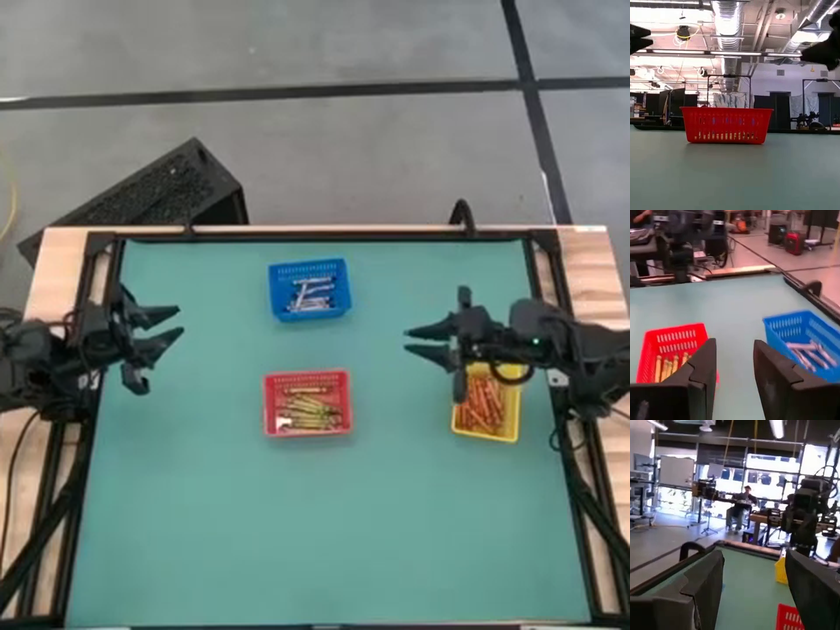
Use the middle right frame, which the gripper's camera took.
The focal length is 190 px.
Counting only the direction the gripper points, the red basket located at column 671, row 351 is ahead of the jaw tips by 233 mm.
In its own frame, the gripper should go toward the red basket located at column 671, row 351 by 103 mm to the left and 145 mm down.
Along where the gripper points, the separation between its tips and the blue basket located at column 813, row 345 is 244 mm.
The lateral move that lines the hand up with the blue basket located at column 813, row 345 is 184 mm to the right.
